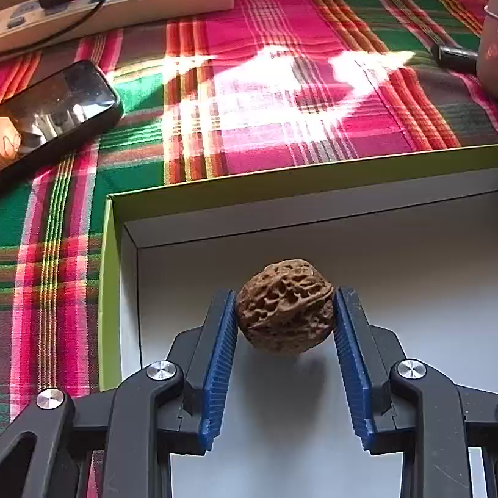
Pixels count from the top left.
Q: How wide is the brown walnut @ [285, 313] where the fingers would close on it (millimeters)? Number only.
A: 29
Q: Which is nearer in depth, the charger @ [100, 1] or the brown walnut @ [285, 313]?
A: brown walnut
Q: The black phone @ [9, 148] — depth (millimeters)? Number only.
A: 166
